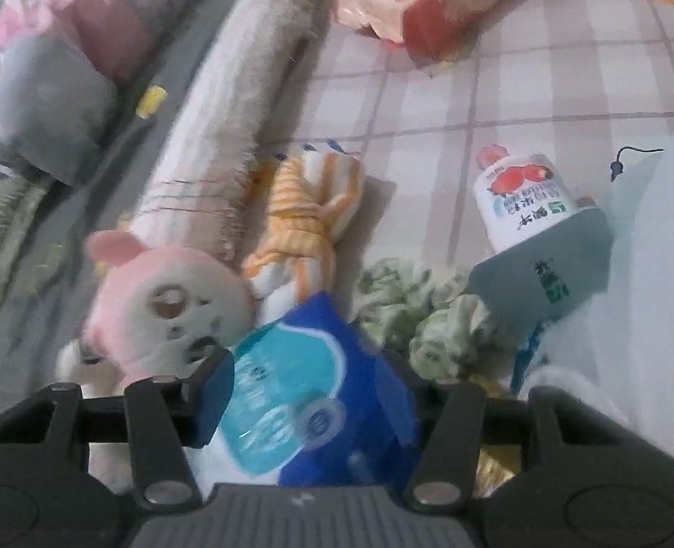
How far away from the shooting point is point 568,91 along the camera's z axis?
25.8cm

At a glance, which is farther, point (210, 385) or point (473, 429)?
point (210, 385)

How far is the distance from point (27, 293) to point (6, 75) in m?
0.309

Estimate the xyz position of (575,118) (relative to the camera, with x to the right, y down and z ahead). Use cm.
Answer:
(15.3, -9.7, 24.8)

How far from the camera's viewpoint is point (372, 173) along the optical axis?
313 millimetres

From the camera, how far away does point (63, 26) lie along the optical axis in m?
0.507

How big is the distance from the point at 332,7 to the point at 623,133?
0.345 metres

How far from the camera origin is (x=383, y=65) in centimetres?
35.7

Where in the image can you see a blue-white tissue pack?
(296, 393)

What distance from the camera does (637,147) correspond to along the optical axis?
0.218m

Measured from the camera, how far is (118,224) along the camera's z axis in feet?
1.263

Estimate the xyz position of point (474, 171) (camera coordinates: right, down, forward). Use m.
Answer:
(0.087, -0.064, 0.272)

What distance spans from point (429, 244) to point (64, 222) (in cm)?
44.6

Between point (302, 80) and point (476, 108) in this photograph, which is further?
point (302, 80)

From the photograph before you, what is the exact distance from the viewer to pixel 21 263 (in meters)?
0.508

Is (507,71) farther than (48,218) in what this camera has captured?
No

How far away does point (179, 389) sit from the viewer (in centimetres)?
9.3

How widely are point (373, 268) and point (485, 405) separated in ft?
0.637
